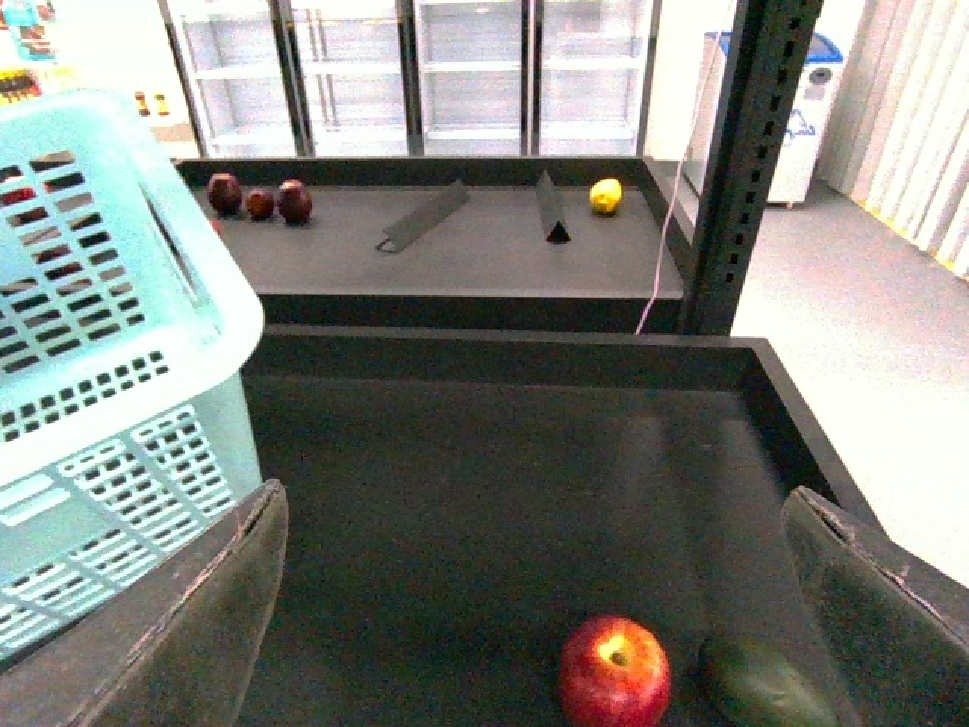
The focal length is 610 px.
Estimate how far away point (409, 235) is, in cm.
120.6
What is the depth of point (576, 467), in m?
0.684
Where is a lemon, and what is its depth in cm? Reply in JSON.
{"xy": [606, 196], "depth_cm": 131.1}
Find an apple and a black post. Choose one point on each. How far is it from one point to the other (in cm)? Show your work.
Apple: at (616, 673), depth ≈ 42.2 cm
Black post: at (750, 168), depth ≈ 67.5 cm
Difference across the image ≈ 48.7 cm
Depth difference = 67.5 − 42.2 = 25.3 cm
Total distance = √(difference across the image² + depth difference²) = √(48.7² + 25.3²) = 54.9 cm
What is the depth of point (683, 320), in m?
0.835
